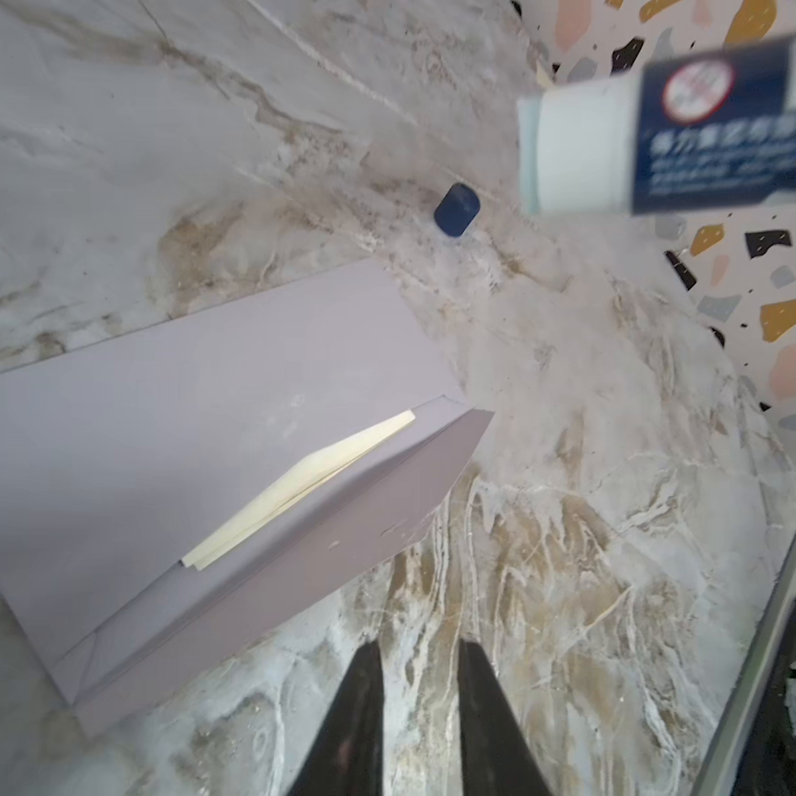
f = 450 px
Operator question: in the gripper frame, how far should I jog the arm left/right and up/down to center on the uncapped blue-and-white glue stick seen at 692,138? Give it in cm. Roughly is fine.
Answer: Right by 5 cm and up by 9 cm.
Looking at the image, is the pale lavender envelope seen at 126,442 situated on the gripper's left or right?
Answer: Left.
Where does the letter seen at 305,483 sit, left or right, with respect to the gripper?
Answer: Left.
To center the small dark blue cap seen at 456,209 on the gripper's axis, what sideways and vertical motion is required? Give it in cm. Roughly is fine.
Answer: Right by 3 cm and up by 7 cm.
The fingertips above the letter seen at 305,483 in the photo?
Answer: No.
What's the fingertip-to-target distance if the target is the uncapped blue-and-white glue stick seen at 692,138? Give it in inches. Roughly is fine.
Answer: 4 in.
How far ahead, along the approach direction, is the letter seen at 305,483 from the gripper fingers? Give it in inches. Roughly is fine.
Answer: 4 in.
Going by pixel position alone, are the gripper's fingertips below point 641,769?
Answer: No.
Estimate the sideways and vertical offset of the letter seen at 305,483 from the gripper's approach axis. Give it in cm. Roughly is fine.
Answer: Left by 5 cm and down by 3 cm.
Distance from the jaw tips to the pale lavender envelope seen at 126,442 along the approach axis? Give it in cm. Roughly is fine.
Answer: 10 cm.
